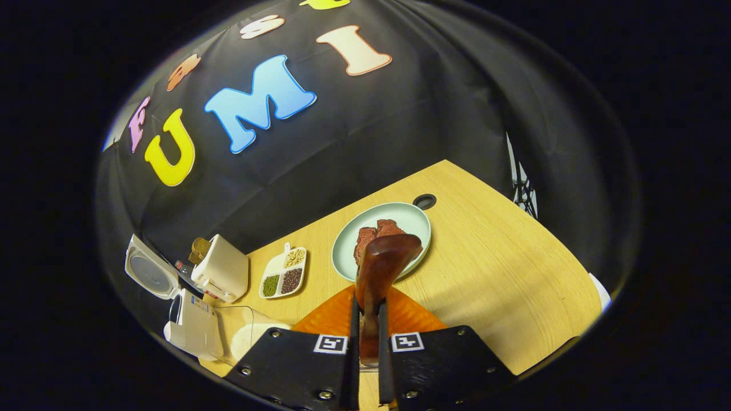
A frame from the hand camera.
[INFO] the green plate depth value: 0.38 metres.
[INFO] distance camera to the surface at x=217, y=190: 0.51 metres.
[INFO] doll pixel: Not in this picture.
